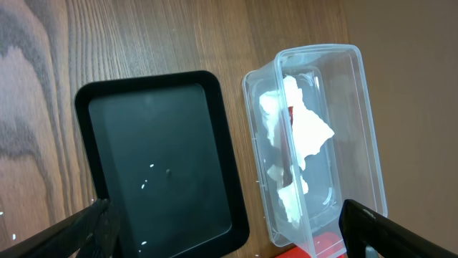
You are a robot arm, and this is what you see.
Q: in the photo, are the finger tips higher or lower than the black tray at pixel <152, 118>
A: Lower
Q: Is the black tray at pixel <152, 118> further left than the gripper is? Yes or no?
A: Yes
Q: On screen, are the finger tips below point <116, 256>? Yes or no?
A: No
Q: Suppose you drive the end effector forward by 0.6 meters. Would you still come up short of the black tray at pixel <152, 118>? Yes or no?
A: No
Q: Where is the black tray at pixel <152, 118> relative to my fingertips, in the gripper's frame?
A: Left: 0.113 meters, down: 0.063 meters and forward: 0.240 meters
